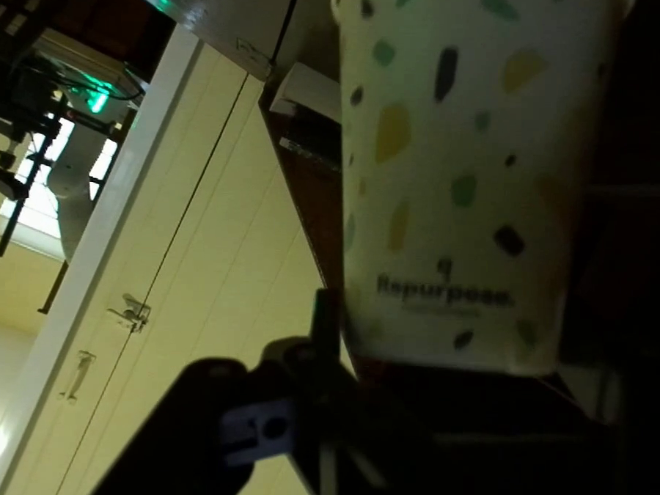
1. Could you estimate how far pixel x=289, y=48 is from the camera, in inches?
15.0 in
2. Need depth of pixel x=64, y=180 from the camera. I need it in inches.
79.2 in
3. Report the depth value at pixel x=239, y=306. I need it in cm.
101.0 cm
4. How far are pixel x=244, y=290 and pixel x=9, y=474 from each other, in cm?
52.2 cm
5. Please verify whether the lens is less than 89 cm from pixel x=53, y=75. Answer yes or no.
no
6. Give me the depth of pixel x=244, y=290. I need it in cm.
100.8 cm
